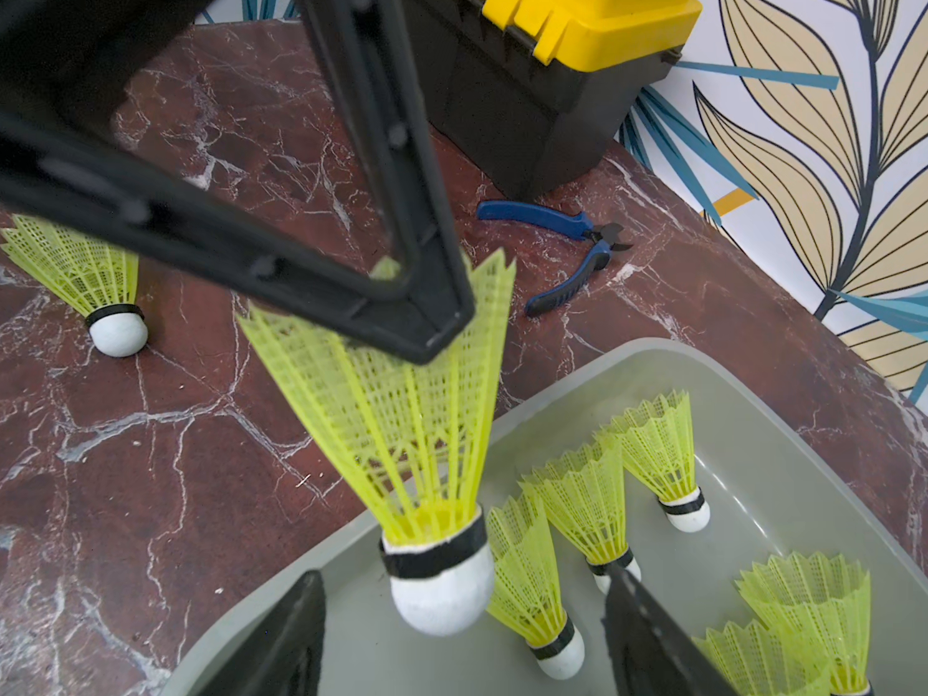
how do i move the hand so it points straight at the loose shuttlecock located at column 85, row 274, left/right and up/down
Use centimetres. Answer in a sentence.
Answer: The end effector points straight at the loose shuttlecock located at column 85, row 274 after shifting 21.7cm to the left and 1.8cm up.
After going 40cm forward, am I still short of the loose shuttlecock located at column 85, row 274? (Y/N)
Answer: N
